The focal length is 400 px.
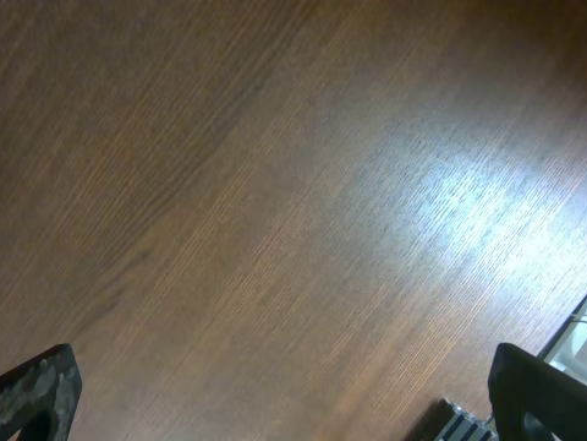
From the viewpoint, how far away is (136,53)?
0.913 feet

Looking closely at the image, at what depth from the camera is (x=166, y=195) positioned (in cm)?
30.4

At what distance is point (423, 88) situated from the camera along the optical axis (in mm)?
324

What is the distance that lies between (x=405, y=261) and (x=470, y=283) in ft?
0.24

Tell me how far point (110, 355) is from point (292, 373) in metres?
0.16

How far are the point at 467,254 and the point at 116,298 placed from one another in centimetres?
30.7

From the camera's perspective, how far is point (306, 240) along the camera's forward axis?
1.095ft

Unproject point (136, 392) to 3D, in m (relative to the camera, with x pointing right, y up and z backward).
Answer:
(-0.134, -0.146, -0.335)

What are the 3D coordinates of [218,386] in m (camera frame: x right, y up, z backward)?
(-0.066, -0.146, -0.348)

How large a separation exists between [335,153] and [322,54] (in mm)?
76

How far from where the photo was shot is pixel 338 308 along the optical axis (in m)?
0.35

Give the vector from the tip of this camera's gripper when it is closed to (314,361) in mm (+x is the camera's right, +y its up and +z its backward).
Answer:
(21, -94, -266)

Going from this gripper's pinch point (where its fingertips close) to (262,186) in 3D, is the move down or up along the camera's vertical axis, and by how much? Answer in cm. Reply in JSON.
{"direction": "up", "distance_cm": 6.1}

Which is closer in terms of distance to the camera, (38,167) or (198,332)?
(38,167)

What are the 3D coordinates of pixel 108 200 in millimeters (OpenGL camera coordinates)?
(-140, 15, -297)

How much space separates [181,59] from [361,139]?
0.15 m

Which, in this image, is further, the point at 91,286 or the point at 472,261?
the point at 472,261

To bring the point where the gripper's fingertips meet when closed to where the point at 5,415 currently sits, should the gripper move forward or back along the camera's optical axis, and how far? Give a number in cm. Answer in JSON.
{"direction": "back", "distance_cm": 2.5}

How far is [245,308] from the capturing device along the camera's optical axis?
0.34 meters

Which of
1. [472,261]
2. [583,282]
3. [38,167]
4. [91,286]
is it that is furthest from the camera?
[583,282]

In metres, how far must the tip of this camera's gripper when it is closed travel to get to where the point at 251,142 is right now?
0.23

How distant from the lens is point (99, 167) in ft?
0.95

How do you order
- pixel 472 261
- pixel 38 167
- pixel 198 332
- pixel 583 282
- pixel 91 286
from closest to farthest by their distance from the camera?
pixel 38 167 < pixel 91 286 < pixel 198 332 < pixel 472 261 < pixel 583 282

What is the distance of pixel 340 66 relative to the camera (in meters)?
0.31

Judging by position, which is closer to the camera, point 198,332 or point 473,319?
point 198,332

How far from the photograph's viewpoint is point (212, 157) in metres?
0.30

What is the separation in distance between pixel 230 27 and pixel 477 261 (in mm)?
292
